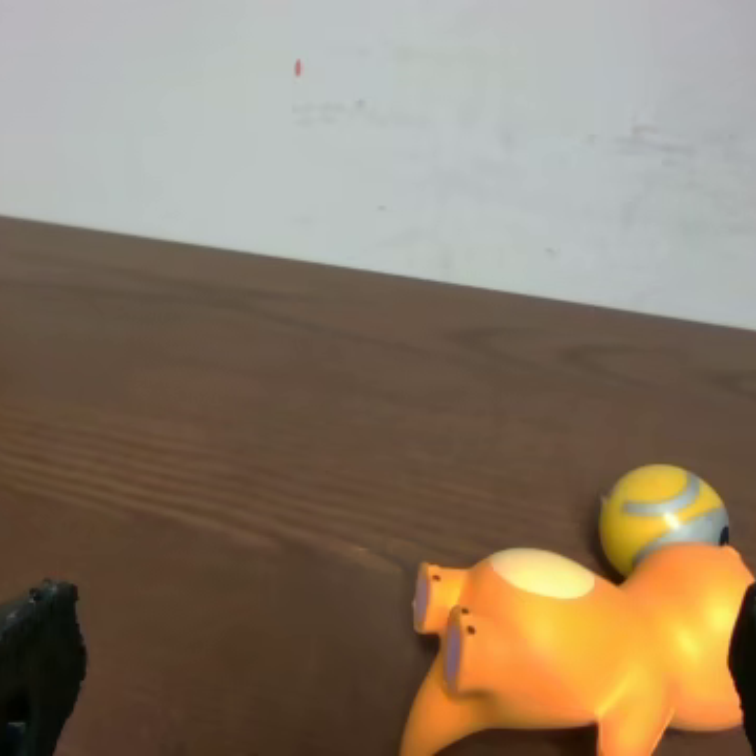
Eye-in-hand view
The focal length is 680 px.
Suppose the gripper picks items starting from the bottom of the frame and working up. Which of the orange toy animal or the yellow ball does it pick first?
The orange toy animal
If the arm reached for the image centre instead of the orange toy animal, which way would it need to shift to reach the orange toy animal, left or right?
Right
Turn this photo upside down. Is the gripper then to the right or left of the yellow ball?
Right
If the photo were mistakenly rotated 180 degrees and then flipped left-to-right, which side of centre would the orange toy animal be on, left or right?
Right
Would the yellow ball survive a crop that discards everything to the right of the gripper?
No
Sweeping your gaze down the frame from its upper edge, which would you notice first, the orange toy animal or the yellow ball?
The yellow ball
